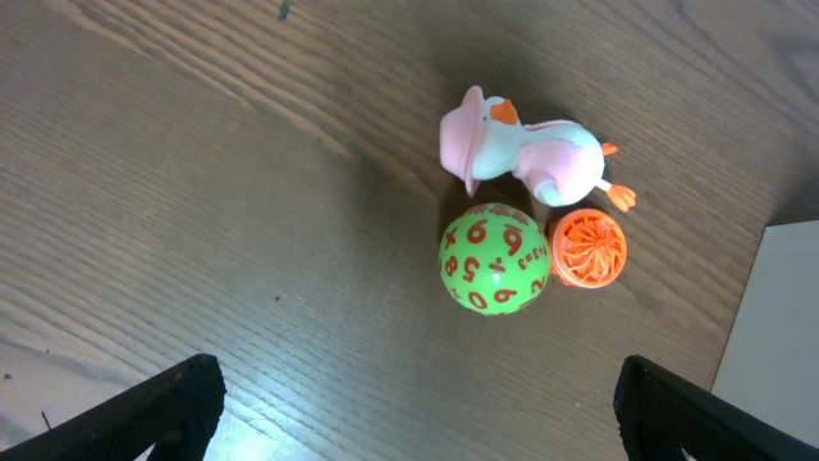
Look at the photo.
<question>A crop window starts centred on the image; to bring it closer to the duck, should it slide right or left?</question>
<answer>right</answer>
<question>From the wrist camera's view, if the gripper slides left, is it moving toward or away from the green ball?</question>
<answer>away from</answer>
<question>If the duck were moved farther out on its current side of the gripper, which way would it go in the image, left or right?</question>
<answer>right</answer>
